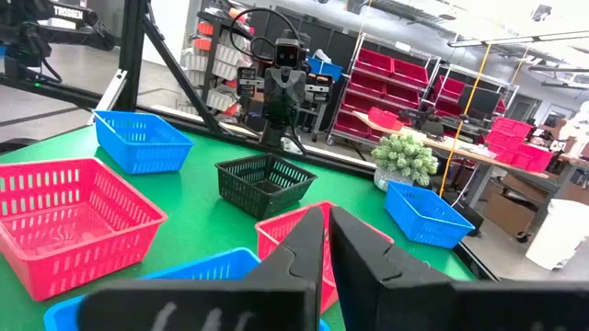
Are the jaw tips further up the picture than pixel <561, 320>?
yes
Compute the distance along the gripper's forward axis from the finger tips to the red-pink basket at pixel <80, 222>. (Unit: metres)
approx. 0.188 metres
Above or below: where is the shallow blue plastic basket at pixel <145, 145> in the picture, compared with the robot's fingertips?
above
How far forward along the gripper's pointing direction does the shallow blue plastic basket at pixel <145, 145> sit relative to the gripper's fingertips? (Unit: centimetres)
approx. 32.7 centimetres
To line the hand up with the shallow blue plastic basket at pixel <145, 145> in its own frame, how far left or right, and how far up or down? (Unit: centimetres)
23.3 centimetres left; 6.8 centimetres down
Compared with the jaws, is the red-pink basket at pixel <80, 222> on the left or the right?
left
